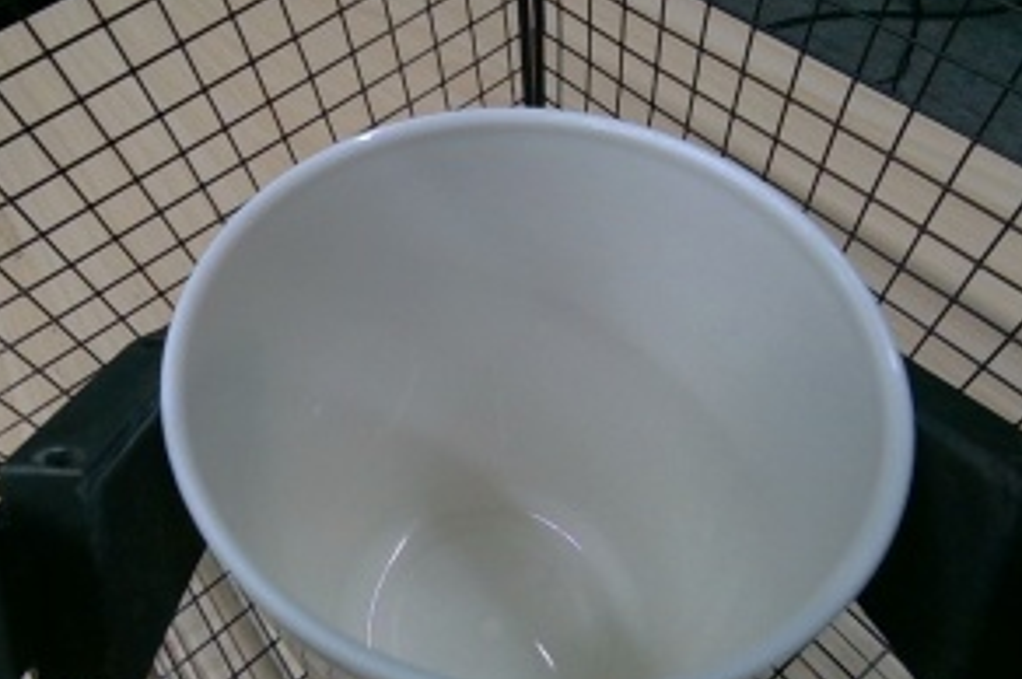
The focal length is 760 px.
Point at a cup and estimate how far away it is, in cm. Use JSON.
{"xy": [533, 414], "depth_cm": 11.7}
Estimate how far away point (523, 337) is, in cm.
10.6
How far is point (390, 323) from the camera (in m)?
0.10
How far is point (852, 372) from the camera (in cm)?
7.0
